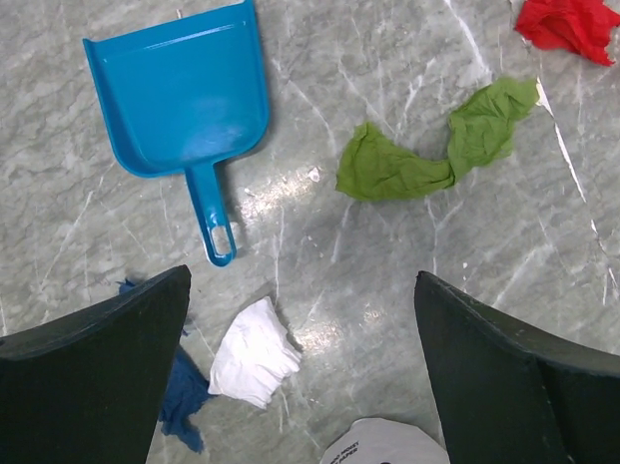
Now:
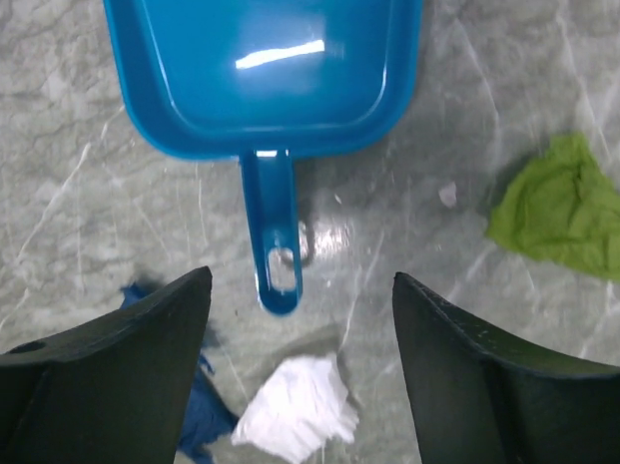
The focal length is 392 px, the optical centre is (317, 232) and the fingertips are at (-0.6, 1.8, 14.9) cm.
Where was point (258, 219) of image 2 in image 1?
[200, 206]
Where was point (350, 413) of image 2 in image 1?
[294, 351]
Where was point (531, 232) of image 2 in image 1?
[365, 183]
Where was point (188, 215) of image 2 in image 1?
[158, 224]
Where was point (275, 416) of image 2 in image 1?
[239, 365]
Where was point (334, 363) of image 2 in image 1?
[271, 305]
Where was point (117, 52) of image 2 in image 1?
[108, 127]
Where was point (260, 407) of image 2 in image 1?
[226, 358]
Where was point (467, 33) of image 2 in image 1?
[297, 86]
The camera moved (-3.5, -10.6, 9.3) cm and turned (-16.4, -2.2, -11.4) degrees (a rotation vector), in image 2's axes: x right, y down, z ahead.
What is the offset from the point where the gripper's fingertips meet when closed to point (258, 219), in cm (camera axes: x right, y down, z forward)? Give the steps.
In image 1: (200, 206)
Lens distortion: small
Without the rotation = (200, 206) rotated by (16.4, 2.2, 11.4) degrees = (228, 66)
Shift in y = 66 − 219 = -153 px
Pixels from centre = 66 − 232 = -166 px
Depth = (focal length × move down − pixels from centre × move ahead) / shift = (392 × (-10.6) − (-166) × 9.3) / (-153) = (-4155.2 − (-1543.8)) / (-153) = -2611.4 / (-153) = 17.1 cm
Right of the camera = (x − centre x) × depth / focal length = (258 − 317) × 17.1 / 392 = -2.6 cm
Down from the camera = (y − centre y) × depth / focal length = (219 − 232) × 17.1 / 392 = -0.6 cm
From the fingertips = (right, down, depth) − fingertips = (-2.6, -0.6, 17.1) − (-0.6, 1.8, 14.9) = (-2.0, -2.4, 2.2) cm
Between the fingers? no
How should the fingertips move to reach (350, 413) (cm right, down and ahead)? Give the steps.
In image 1: (294, 351)
Lens distortion: small
Without the rotation = (294, 351) rotated by (16.4, 2.2, 11.4) degrees = (299, 231)
Shift in y = 231 − 413 = -182 px
Pixels from centre = 231 − 232 = -1 px
Depth = (focal length × move down − pixels from centre × move ahead) / shift = (392 × (-10.6) − (-1) × 9.3) / (-182) = (-4155.2 − (-9.3)) / (-182) = -4145.9 / (-182) = 22.8 cm
Right of the camera = (x − centre x) × depth / focal length = (350 − 317) × 22.8 / 392 = 1.9 cm
Down from the camera = (y − centre y) × depth / focal length = (413 − 232) × 22.8 / 392 = 10.5 cm
From the fingertips = (right, down, depth) − fingertips = (1.9, 10.5, 22.8) − (-0.6, 1.8, 14.9) = (2.5, 8.7, 7.9) cm
Between the fingers? no
